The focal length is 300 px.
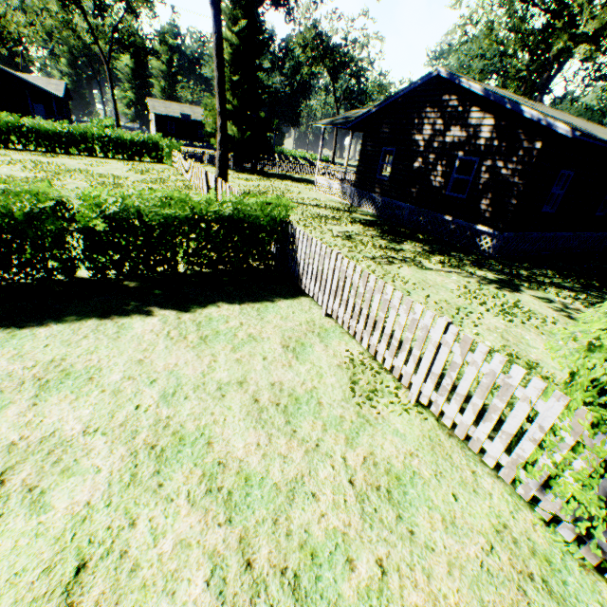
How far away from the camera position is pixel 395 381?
15.6 feet

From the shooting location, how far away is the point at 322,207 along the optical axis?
17734 millimetres

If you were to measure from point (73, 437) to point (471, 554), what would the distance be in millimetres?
4100

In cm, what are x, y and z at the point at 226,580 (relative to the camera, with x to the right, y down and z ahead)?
(-60, 216, 237)

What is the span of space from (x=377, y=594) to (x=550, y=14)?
38204 mm

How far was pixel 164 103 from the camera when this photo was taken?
54.2 metres

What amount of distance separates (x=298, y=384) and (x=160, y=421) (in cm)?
182

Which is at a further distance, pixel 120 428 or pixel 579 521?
pixel 120 428

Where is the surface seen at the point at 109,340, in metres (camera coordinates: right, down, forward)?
(-3.01, 0.58, 4.70)

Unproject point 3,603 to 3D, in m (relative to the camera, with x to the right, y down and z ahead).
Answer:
(-2.08, 2.08, 2.10)

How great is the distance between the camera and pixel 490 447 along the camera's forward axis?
3.38m

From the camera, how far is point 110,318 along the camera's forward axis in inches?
206

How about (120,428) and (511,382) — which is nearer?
(511,382)

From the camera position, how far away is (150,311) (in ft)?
18.3

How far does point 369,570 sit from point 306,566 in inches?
20.9

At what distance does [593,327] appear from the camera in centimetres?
276

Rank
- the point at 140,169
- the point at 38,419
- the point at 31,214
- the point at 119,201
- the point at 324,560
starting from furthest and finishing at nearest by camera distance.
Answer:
the point at 140,169, the point at 119,201, the point at 31,214, the point at 38,419, the point at 324,560

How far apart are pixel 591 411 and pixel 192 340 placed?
16.1 ft

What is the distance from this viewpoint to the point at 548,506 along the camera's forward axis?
2.93m

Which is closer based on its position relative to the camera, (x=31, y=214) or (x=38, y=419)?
(x=38, y=419)

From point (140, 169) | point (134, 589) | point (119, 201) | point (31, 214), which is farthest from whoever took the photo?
point (140, 169)

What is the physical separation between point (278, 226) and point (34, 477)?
5721mm

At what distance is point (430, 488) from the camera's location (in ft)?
10.7
